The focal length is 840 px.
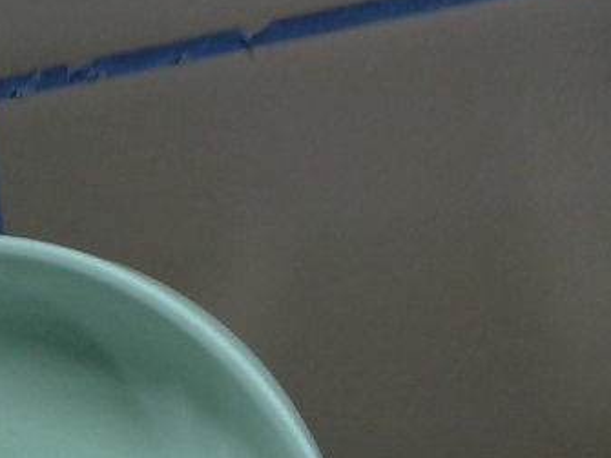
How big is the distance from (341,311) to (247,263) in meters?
0.043

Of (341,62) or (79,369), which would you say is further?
(341,62)

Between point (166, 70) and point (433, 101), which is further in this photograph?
point (166, 70)

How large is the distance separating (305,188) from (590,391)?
13.0cm

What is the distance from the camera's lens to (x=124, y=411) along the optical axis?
19.4 centimetres

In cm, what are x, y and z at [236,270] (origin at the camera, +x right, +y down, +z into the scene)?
(-2.8, 1.7, 34.7)

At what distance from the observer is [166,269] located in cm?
35.4

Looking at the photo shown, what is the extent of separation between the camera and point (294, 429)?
0.174m

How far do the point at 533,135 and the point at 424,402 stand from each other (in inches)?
4.33

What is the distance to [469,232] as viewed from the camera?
0.325 m

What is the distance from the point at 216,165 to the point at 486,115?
11.0 centimetres

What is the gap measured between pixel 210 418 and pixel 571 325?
0.576 feet

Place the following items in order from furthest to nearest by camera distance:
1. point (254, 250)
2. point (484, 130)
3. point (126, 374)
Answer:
point (254, 250)
point (484, 130)
point (126, 374)

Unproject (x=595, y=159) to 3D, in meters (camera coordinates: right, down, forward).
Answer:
(0.106, -0.026, 0.312)

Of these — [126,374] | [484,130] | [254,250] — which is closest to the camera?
[126,374]

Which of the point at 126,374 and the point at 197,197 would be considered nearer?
the point at 126,374

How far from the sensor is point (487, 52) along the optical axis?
1.042ft

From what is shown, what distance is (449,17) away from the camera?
0.320 metres

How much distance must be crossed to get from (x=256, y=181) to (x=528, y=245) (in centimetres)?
10.8

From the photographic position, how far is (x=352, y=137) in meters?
0.332

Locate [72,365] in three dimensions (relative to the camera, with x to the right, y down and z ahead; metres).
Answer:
(-0.053, 0.031, 0.193)

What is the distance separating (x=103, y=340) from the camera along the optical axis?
18.9 cm

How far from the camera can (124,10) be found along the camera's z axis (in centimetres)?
35.0
